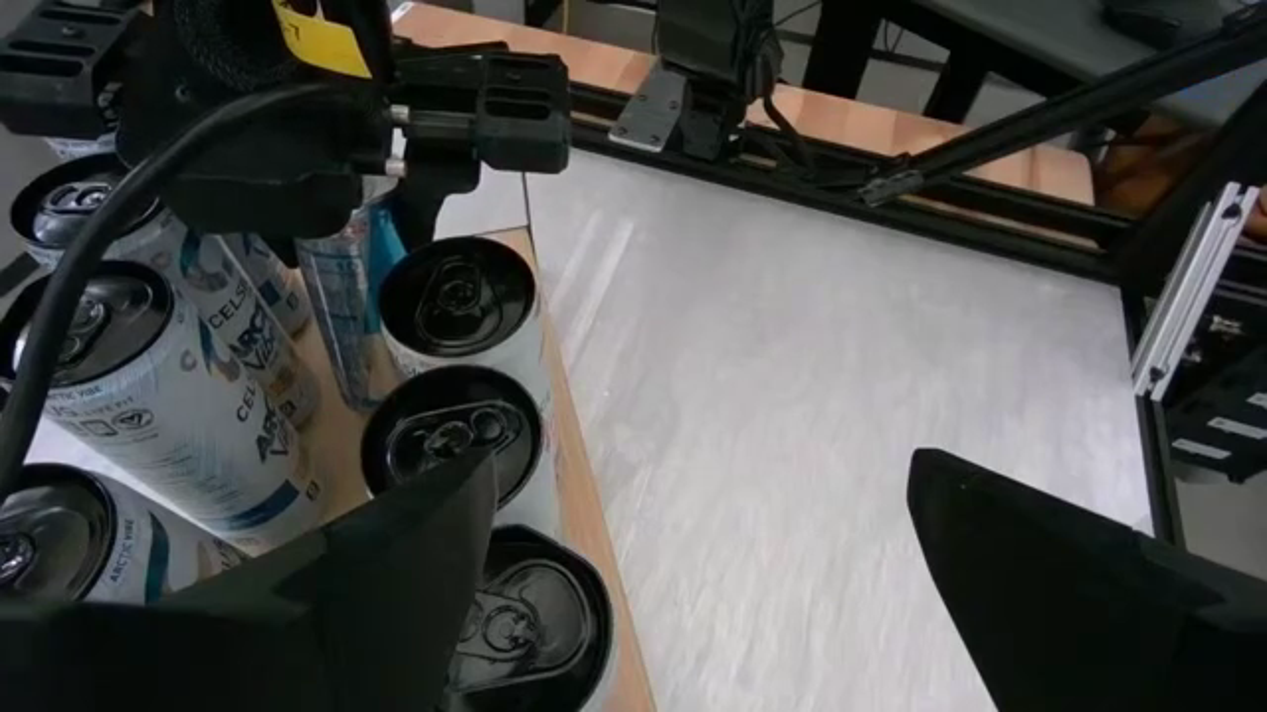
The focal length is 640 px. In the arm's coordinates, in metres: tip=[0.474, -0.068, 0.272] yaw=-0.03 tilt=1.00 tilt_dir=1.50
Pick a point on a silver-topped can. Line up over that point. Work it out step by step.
Silver-topped can: at (64, 196)
Going straight down, the gripper lands: below the picture
Offset right in the picture ≈ -0.228 m
Offset up in the picture ≈ 0.147 m
Picture right, in the arm's axes = (cos(yaw), sin(yaw)) = (cos(-0.03), sin(-0.03)) = (1.000, -0.030)
Picture up, in the arm's axes = (-sin(yaw), cos(yaw)) = (0.030, 1.000)
Move = offset right * picture right + offset up * picture up = -0.228 * (1.000, -0.030) + 0.147 * (0.030, 1.000) = (-0.224, 0.154) m
Target = tip + move = (0.474, -0.068) + (-0.224, 0.154) = (0.250, 0.086) m
Distance to move = sqrt((-0.224)^2 + 0.154^2) = 0.272 m
Lined up before the move (within 0.02 m)? 0.272 >= 0.02, so no
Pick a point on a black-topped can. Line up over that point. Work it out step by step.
Black-topped can: at (460, 408)
Going straight down, the gripper lands: below the picture
Offset right in the picture ≈ -0.061 m
Offset up in the picture ≈ 0.057 m
Picture right, in the arm's axes = (cos(yaw), sin(yaw)) = (cos(-0.03), sin(-0.03)) = (1.000, -0.030)
Picture up, in the arm's axes = (-sin(yaw), cos(yaw)) = (0.030, 1.000)
Move = offset right * picture right + offset up * picture up = -0.061 * (1.000, -0.030) + 0.057 * (0.030, 1.000) = (-0.059, 0.059) m
Target = tip + move = (0.474, -0.068) + (-0.059, 0.059) = (0.415, -0.009) m
Distance to move = sqrt((-0.059)^2 + 0.059^2) = 0.083 m
Lined up before the move (within 0.02 m)? 0.083 >= 0.02, so no
